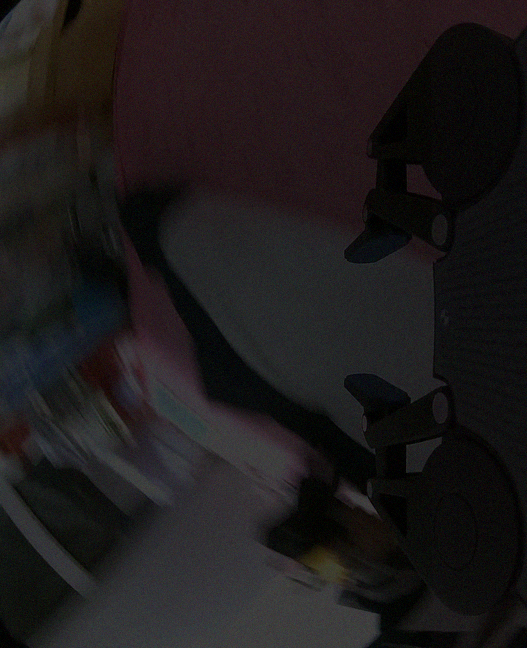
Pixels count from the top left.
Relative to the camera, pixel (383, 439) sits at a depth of 8 centimeters.
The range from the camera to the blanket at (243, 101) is 18 centimeters.
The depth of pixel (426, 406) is 6 centimeters.
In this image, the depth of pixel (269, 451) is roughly 49 centimeters.
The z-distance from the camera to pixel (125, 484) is 61 centimeters.
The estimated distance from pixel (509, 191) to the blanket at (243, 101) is 21 centimeters.
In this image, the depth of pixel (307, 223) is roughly 21 centimeters.
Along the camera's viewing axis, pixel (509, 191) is 4 centimeters out.
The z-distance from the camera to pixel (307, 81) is 15 centimeters.
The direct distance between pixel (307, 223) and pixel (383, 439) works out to 17 centimeters.
